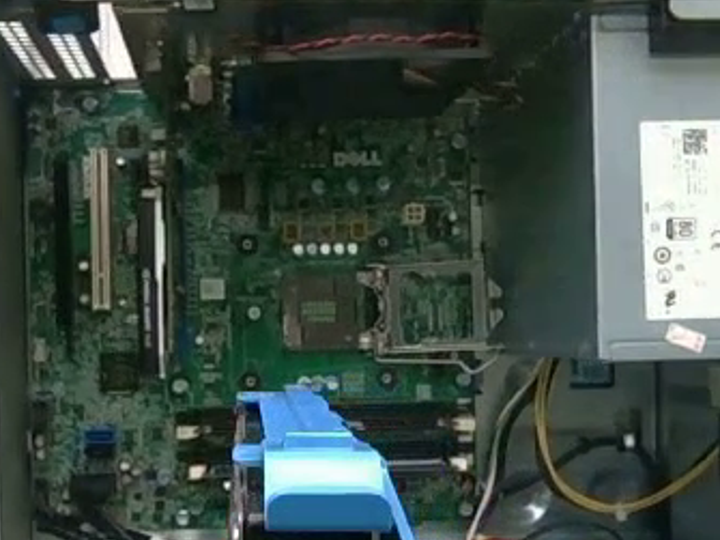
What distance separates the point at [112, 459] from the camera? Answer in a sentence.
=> The point at [112, 459] sits 44.2 centimeters from the camera.
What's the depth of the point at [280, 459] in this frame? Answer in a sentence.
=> The camera sees the point at [280, 459] at a depth of 12.0 centimeters.
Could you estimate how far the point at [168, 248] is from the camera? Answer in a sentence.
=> The camera depth at the point at [168, 248] is 39.3 centimeters.
